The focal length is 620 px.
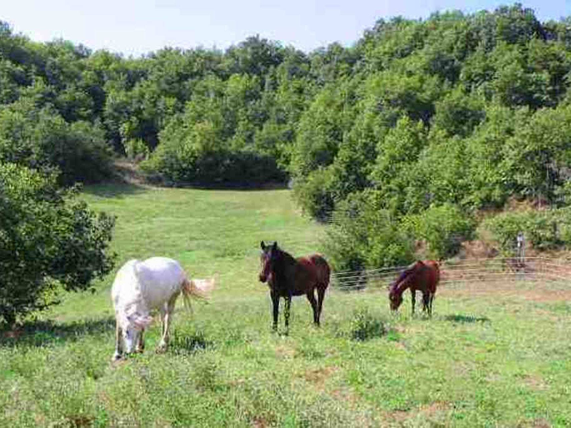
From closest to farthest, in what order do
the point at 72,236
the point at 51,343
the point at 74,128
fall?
the point at 51,343 < the point at 72,236 < the point at 74,128

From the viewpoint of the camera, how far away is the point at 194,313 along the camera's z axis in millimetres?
17365

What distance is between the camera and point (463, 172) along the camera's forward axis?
167ft

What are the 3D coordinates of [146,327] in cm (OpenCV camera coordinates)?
(-215, 174, 954)

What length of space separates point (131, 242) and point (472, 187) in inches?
1064

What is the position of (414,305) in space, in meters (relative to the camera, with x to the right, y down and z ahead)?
(4.00, 2.82, 19.27)

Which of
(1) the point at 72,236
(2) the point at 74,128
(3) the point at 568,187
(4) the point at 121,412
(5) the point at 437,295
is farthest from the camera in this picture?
(2) the point at 74,128

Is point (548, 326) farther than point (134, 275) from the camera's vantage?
Yes

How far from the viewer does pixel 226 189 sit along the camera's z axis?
77.3 metres

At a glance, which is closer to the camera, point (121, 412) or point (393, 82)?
point (121, 412)

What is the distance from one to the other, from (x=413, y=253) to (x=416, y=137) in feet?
89.1

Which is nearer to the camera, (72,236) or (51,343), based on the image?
(51,343)

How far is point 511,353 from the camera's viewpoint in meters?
11.3

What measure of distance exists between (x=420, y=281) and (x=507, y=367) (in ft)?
21.4

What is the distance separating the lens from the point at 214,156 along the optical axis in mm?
79296

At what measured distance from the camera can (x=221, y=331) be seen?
11.9m

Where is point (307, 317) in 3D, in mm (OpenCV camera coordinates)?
(524, 2429, 14605)

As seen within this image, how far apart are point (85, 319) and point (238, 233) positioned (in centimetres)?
3351

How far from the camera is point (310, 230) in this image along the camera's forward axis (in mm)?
55389

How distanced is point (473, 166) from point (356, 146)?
17.9 m

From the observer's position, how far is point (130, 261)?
10971mm

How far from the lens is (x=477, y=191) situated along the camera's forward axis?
48447 mm

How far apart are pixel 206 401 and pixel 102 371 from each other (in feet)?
8.07
